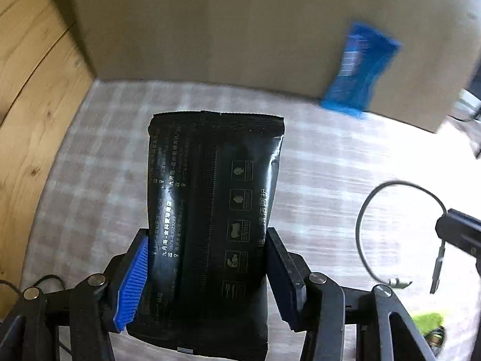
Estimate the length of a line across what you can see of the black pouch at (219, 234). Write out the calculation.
Real size ≈ 5.4 cm
Edges: (149, 227), (264, 239)
Size in the image = √((264 − 149)² + (239 − 227)²) = 116 px
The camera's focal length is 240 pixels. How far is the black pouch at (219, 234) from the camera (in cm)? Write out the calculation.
Distance from the camera = focal length × real size ÷ size in the image = 240 × 5.4 ÷ 116 = 11.2 cm
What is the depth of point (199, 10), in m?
0.231
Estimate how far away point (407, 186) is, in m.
0.214
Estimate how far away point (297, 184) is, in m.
0.227
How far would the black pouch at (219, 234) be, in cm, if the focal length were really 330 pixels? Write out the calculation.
Distance from the camera = focal length × real size ÷ size in the image = 330 × 5.4 ÷ 116 = 15.4 cm
